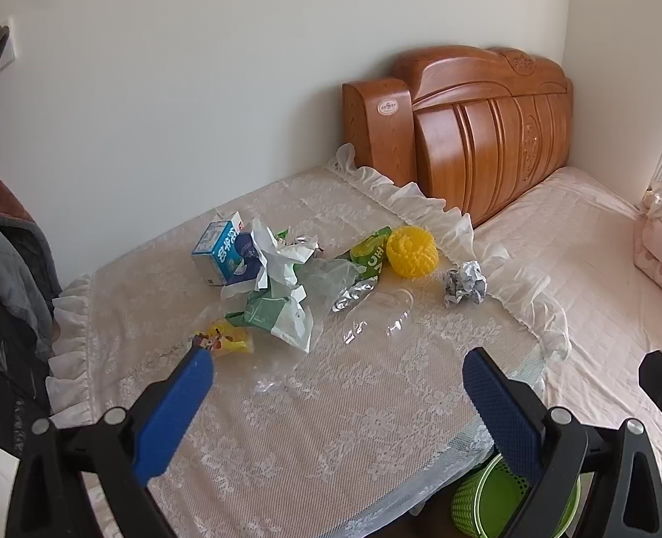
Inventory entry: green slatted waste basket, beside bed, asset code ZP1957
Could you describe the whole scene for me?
A table covered with a lacy, ruffled cloth holds a pile of crumpled wrappers, clear plastic, a carton and a yellow ball-shaped item. Behind it is a bed with a carved wooden headboard and pale pink bedding, and a green basket sits on the floor below. Two dark gripper fingers with blue pads reach in from the bottom of the view.
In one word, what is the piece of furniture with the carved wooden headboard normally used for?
Sleeping
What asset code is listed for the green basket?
ZP1957
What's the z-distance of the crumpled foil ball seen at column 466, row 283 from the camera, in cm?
37.2 centimetres.
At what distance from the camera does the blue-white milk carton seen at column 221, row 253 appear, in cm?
42.5 centimetres.
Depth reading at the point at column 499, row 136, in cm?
79.3 centimetres.
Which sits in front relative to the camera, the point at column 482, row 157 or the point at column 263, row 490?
The point at column 263, row 490.
